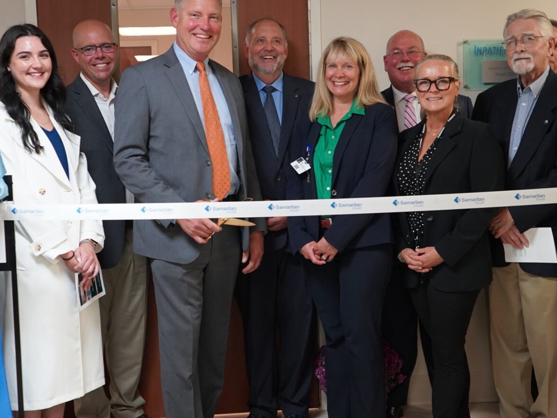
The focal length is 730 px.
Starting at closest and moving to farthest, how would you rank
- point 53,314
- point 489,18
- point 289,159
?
point 53,314 → point 289,159 → point 489,18

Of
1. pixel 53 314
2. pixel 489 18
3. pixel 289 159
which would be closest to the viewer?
pixel 53 314

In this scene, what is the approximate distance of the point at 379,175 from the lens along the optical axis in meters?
3.23

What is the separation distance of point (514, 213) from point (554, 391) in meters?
0.86

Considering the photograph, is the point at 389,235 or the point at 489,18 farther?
the point at 489,18

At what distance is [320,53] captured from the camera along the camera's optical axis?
13.5 ft

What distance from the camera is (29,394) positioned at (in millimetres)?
2884

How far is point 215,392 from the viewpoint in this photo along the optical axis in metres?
3.37

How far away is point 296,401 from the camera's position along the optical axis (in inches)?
149

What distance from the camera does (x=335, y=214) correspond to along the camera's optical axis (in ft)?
9.86

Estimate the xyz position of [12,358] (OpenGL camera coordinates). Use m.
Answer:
(-1.05, -0.59, -2.87)

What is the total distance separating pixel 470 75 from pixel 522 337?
5.08 ft

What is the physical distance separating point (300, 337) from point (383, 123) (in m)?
1.20

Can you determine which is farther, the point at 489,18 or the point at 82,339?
the point at 489,18

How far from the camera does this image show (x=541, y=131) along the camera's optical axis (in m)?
3.26

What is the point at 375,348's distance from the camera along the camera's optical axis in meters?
3.24

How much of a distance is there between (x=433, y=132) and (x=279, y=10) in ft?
4.28

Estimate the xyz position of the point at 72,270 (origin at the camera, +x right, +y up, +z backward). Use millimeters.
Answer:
(-838, -248, -2959)

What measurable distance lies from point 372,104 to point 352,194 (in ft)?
1.37

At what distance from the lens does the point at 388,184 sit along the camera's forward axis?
3.31 metres

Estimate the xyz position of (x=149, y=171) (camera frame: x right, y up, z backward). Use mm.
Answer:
(-530, 152, -2998)

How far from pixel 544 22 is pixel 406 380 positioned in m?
1.90

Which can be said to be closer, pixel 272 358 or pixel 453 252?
pixel 453 252
